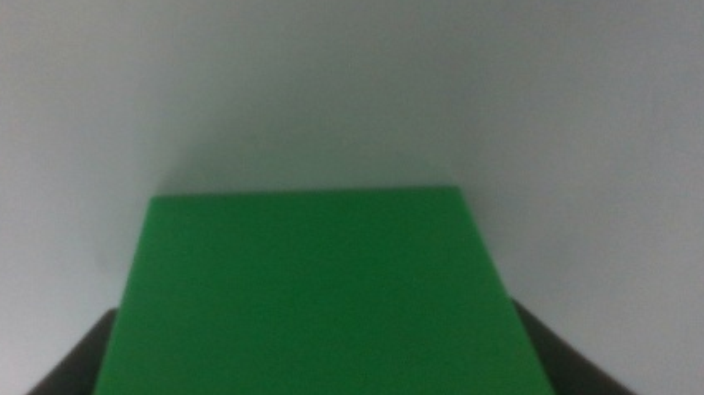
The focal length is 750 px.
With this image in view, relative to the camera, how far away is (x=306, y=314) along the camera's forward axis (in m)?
0.10

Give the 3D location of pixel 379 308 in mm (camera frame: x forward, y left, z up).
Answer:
(102, -4, -15)

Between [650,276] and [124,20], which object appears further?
[650,276]

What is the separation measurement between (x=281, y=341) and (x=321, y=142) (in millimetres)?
35

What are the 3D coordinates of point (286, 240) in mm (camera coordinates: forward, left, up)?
(113, 10, -7)

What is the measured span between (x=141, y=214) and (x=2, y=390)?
0.158 feet

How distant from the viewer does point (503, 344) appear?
9.9 centimetres

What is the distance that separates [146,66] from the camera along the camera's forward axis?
0.354ft

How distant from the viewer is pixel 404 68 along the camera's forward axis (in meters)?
0.11

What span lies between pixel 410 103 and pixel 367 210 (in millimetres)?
19

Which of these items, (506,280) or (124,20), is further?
(506,280)

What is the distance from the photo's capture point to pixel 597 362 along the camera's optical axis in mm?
143

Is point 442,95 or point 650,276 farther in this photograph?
point 650,276

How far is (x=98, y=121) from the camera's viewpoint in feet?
0.37

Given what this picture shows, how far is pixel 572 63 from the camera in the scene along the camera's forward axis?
0.11 meters

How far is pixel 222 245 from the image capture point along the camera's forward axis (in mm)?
112

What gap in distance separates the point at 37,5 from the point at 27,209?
1.37 inches

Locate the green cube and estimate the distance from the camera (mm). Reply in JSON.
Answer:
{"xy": [318, 326], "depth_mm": 98}
